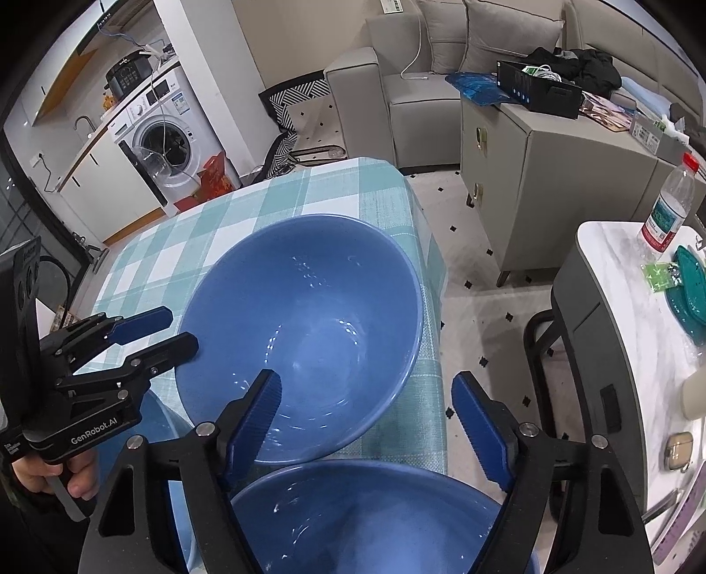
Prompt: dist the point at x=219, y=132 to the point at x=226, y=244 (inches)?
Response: around 44.5 inches

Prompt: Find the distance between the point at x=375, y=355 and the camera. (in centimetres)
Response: around 17.9 centimetres

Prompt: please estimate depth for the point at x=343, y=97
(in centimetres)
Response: around 72.2 centimetres

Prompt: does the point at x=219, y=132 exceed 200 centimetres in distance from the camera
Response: nope

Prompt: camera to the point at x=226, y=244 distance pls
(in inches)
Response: around 13.3 inches

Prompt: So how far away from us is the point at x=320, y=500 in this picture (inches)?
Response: around 4.8 inches

